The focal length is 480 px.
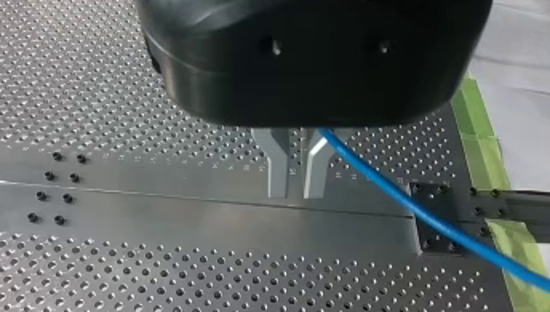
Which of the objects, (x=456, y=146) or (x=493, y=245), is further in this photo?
(x=456, y=146)

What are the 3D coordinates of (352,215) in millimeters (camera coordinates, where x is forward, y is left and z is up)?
(592, -94, -72)

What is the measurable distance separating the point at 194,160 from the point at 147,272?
160 mm

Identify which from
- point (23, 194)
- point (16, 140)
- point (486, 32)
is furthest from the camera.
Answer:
point (486, 32)

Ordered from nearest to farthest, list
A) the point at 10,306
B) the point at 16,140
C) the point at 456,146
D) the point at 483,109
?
the point at 10,306
the point at 16,140
the point at 456,146
the point at 483,109

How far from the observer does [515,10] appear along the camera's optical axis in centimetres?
92.2

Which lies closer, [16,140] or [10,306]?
[10,306]

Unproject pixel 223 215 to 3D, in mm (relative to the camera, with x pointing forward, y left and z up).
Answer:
(573, 62, -70)

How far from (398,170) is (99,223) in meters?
0.379

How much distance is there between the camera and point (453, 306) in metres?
0.529

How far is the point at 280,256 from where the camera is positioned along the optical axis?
54.7 centimetres

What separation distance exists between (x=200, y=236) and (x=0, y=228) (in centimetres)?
22.2

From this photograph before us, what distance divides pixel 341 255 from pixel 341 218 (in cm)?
5.0

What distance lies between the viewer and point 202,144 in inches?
25.12

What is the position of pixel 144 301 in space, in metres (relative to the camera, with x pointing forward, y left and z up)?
(0.498, 0.135, -0.151)

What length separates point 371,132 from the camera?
68.2 centimetres

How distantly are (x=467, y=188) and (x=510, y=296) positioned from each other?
0.148 meters

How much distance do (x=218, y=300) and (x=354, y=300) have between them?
0.479 ft

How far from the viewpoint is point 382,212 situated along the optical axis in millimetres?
598

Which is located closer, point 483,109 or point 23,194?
point 23,194

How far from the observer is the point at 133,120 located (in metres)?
0.654

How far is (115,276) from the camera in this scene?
512 mm

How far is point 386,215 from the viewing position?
1.958 ft
